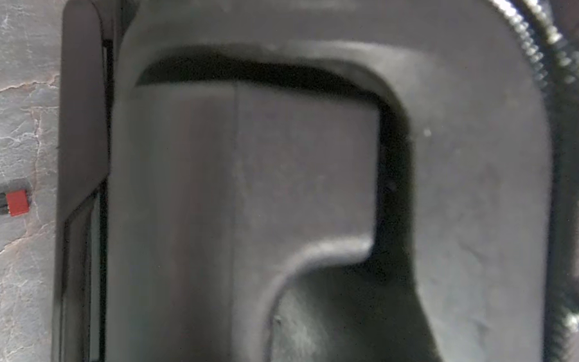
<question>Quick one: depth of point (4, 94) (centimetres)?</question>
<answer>21</answer>
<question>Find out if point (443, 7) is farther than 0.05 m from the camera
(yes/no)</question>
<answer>Yes</answer>
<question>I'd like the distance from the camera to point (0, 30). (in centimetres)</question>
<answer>21</answer>
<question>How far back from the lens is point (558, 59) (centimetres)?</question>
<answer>8</answer>
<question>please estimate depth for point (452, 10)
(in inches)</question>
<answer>3</answer>
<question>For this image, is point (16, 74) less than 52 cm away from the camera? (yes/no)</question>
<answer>Yes</answer>
